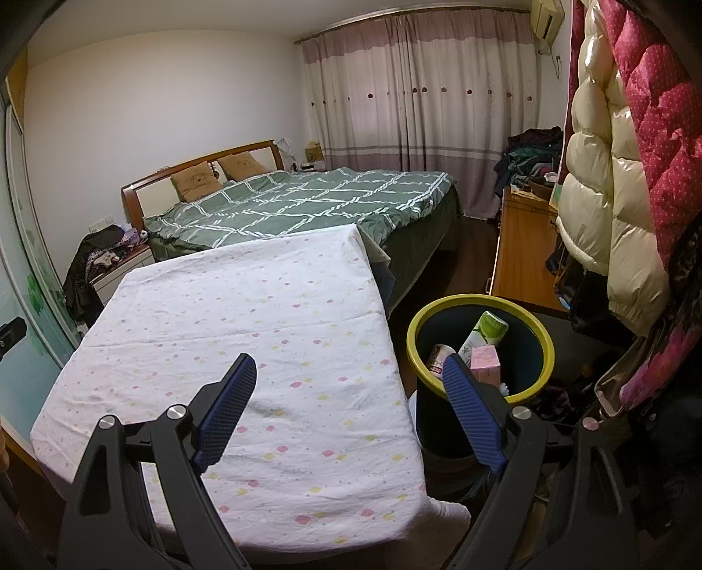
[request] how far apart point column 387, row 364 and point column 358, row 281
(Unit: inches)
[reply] about 7.0 in
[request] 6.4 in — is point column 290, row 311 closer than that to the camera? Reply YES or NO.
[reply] NO
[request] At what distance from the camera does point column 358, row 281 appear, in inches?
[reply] about 17.1 in
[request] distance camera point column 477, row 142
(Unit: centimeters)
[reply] about 229.8 cm
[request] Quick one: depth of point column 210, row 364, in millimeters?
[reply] about 307 mm
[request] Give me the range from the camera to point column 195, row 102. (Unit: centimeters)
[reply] about 194.3 cm
